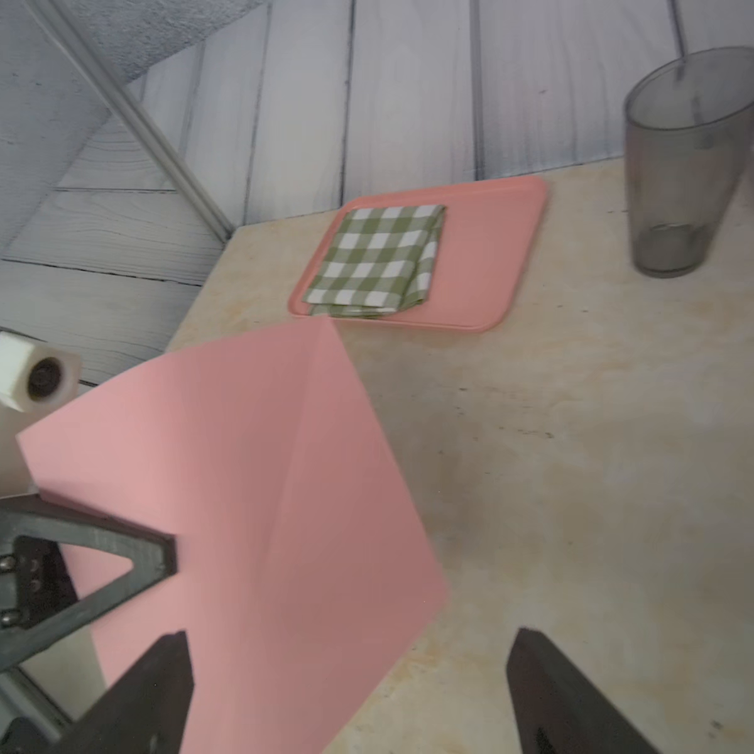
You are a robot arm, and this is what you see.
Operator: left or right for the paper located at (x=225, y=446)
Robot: left
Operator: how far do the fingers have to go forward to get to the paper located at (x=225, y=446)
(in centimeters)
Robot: 9.1
